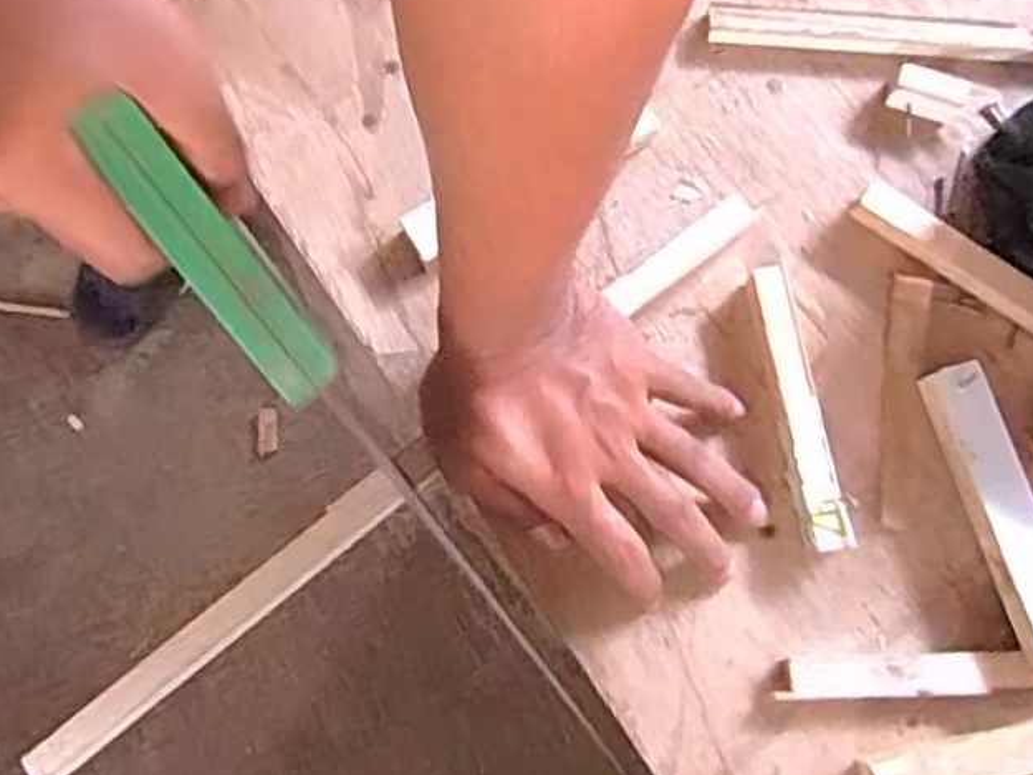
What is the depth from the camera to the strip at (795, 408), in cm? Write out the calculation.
Edges: (759, 268), (833, 554)
Physical size across the view ≈ 14.8 cm
Size in pixels = √((833 − 759)² + (554 − 268)²) = 295 px
Focal length ≈ 1010 px
Depth = focal length × physical size / size in pixels = 1010 × 14.8 / 295 = 50.7 cm
